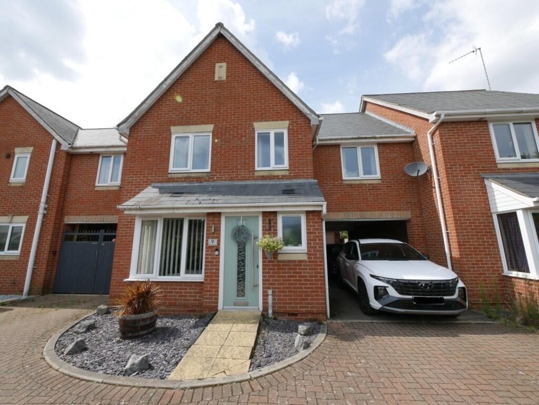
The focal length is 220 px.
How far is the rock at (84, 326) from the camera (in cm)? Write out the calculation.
Edges: (73, 328), (95, 324)
True size ~ 41.6 cm
Size in pixels = sqrt((95 - 73)**2 + (328 - 324)**2) = 22 px
Depth = focal length * true size / size in pixels = 220 * 41.6 / 22 = 416.0 cm
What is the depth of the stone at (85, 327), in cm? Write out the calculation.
Edges: (74, 331), (95, 321)
True size ~ 43.8 cm
Size in pixels = sqrt((95 - 74)**2 + (331 - 321)**2) = 23 px
Depth = focal length * true size / size in pixels = 220 * 43.8 / 23 = 419.0 cm
